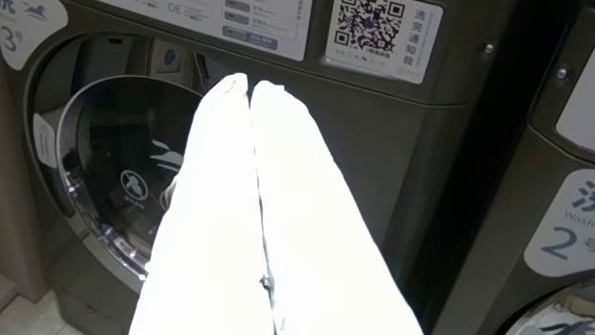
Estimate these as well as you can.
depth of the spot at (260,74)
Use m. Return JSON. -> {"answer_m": 0.688}
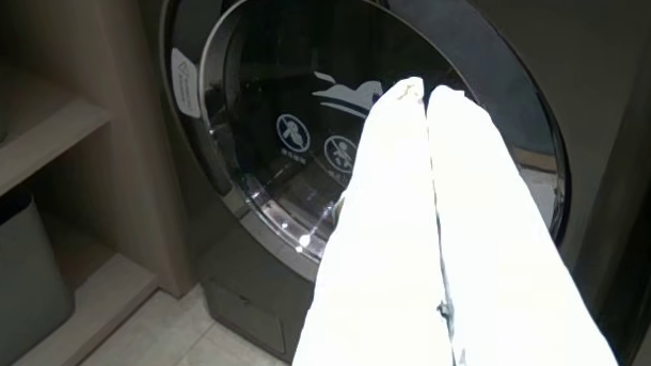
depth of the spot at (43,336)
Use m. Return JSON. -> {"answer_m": 1.306}
